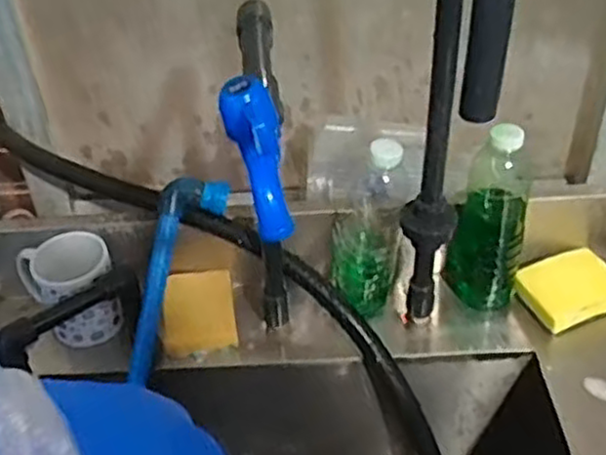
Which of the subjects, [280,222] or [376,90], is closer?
[280,222]

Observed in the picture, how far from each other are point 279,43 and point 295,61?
0.027 meters

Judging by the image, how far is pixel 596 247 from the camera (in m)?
0.844

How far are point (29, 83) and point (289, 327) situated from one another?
40.3cm

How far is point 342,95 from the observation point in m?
0.850

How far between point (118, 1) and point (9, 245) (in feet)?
0.963

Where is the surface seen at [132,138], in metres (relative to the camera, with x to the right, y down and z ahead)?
(-0.206, -0.108, 0.884)

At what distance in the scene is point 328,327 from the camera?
78.1 centimetres

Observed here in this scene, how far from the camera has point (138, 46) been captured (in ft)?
2.649

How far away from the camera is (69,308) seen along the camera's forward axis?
0.707 meters

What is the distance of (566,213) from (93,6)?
1.855 feet

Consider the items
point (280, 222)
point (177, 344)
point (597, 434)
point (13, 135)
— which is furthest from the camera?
point (13, 135)

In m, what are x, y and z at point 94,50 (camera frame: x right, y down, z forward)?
(-0.231, -0.196, 0.810)

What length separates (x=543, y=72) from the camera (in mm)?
833

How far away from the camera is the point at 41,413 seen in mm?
393

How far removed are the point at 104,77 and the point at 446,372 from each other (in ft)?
1.651

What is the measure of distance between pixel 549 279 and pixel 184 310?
37.9 cm

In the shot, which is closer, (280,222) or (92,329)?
(280,222)

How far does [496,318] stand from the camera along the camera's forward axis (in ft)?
2.663

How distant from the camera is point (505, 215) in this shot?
74.0cm

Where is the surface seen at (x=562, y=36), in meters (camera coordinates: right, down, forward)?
(0.281, -0.207, 0.813)

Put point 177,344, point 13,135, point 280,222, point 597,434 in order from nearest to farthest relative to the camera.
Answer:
1. point 280,222
2. point 597,434
3. point 177,344
4. point 13,135
